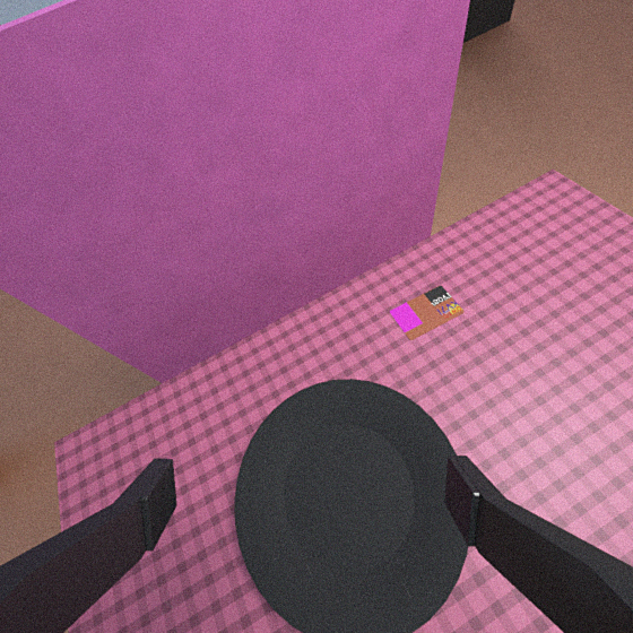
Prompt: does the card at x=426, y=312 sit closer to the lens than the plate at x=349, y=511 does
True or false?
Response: False

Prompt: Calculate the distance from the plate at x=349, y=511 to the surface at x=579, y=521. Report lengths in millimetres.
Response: approx 224 millimetres

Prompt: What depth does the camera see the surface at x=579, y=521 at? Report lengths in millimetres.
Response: I'd say 332 millimetres.

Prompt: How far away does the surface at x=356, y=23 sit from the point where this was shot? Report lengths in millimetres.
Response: Somewhere near 505 millimetres.

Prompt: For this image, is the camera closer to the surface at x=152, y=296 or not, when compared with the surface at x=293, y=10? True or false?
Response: False

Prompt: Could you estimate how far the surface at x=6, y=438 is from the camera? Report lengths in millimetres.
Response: The surface at x=6, y=438 sits about 1481 millimetres away.

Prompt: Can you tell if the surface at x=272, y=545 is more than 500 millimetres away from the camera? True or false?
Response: False

